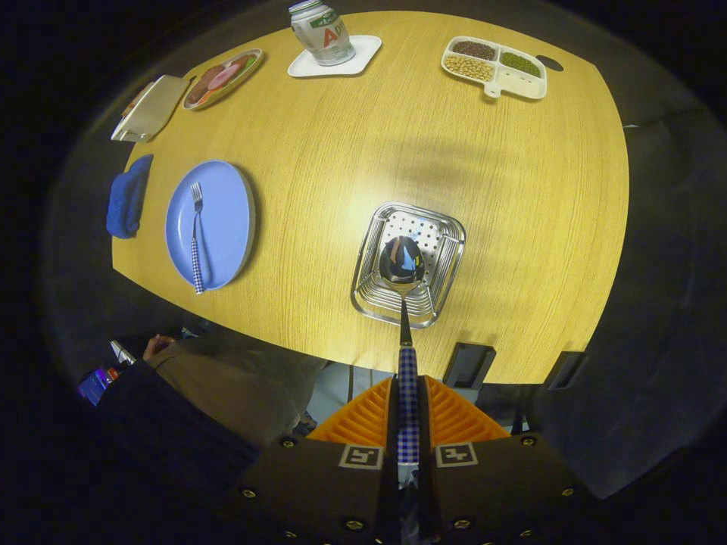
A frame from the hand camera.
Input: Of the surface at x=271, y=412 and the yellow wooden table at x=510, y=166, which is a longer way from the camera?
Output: surface at x=271, y=412
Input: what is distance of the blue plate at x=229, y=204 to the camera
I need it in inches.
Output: 12.1
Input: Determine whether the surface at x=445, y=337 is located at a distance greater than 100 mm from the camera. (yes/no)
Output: Yes.
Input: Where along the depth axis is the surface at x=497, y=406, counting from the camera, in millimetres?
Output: 1233
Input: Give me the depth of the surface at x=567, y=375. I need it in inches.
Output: 9.7
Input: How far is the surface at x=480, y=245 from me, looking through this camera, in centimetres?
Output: 25.8
